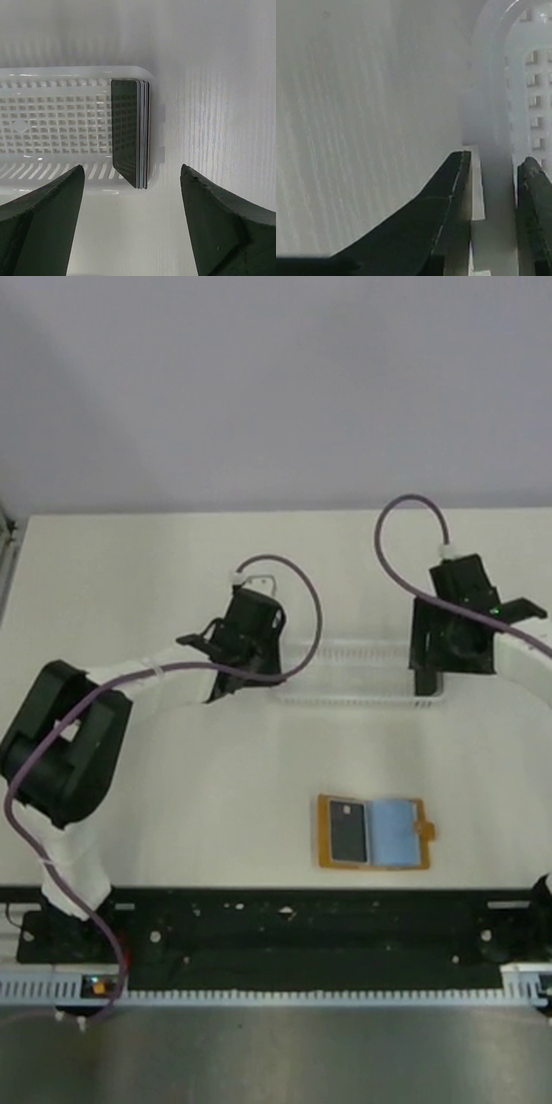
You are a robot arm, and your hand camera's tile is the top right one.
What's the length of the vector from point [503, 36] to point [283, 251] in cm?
10.1
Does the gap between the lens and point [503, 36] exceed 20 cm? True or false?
False.
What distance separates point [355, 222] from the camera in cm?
17.9
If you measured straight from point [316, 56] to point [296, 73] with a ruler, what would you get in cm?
0.8
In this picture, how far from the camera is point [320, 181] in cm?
17.5
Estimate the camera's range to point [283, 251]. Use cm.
18.0
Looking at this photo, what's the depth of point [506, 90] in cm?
16.7
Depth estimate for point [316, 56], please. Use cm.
16.6
